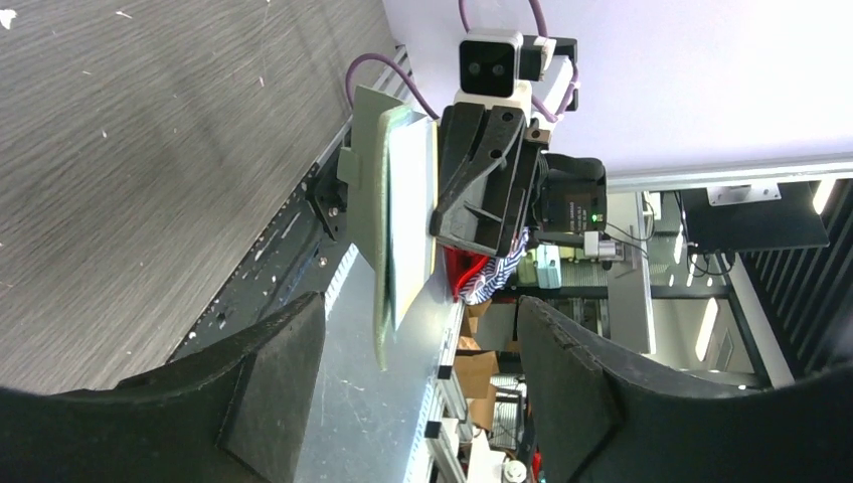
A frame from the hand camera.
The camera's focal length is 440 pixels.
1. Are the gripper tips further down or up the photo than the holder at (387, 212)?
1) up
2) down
2
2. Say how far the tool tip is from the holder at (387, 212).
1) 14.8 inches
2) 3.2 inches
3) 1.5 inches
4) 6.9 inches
3
